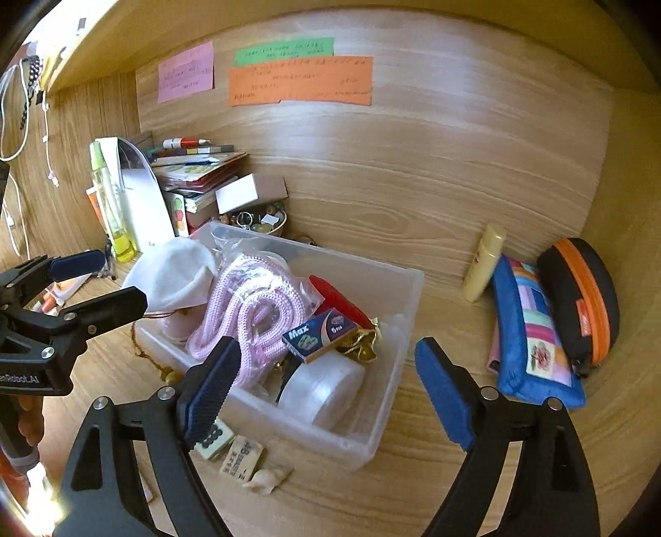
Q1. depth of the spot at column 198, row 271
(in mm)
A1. 186

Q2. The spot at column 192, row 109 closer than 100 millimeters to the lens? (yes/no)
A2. no

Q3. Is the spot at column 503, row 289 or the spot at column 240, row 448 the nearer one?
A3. spot at column 240, row 448

